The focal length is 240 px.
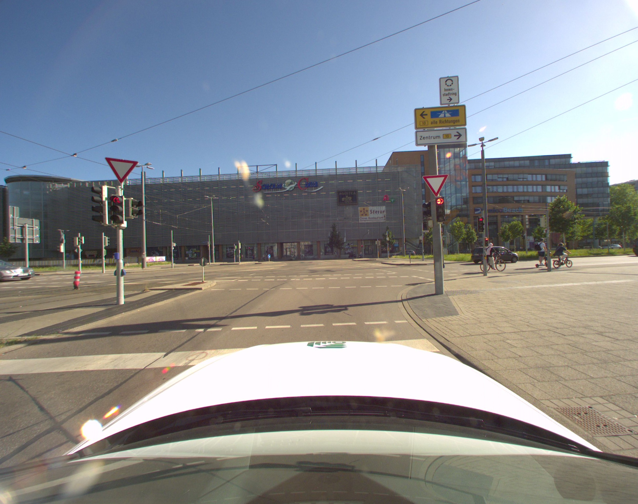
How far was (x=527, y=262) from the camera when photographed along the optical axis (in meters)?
20.6

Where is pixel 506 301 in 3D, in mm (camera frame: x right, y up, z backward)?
(4783, -1322, -6247)

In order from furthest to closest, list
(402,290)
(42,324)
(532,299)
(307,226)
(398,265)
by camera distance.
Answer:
(307,226)
(398,265)
(402,290)
(532,299)
(42,324)

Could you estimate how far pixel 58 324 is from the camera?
16.8 ft

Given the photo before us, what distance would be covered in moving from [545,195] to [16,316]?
95241mm

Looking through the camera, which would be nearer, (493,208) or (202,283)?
(202,283)

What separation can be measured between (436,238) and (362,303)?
52.9m

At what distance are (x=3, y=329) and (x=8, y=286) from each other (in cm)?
1357

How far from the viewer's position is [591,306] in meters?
5.29

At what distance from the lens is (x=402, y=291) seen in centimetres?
893

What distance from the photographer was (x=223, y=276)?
15091mm

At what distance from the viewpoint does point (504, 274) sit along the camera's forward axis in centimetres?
1295

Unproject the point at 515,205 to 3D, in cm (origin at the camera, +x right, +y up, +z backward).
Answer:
(5359, 1244, -6679)

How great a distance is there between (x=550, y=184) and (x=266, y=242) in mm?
81630

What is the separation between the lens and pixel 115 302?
7299 millimetres

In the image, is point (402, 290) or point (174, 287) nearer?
point (402, 290)

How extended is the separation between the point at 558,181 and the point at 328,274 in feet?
291

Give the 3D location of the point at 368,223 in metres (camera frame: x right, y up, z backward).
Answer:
(11.60, 6.90, -62.12)

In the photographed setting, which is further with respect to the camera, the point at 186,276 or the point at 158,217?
the point at 158,217

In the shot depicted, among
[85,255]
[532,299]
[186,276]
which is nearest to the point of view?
[532,299]

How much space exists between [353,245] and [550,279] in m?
53.2

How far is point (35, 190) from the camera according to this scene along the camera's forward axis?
66682 millimetres

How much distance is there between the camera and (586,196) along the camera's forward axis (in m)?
73.4
